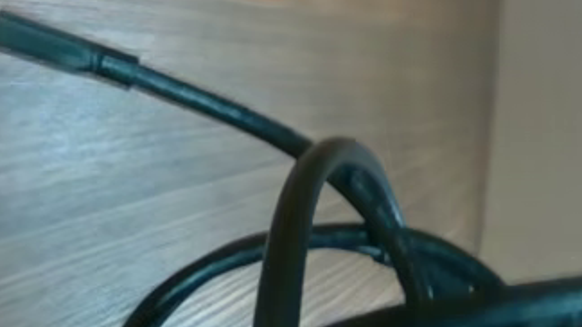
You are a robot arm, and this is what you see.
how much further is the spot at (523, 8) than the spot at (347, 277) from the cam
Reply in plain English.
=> Seen from the camera, the spot at (523, 8) lies further off than the spot at (347, 277) by about 370 millimetres.
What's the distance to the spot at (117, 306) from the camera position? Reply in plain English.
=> The spot at (117, 306) lies at roughly 224 millimetres from the camera.
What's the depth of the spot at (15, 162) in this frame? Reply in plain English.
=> From the viewpoint of this photo, the spot at (15, 162) is 181 millimetres away.
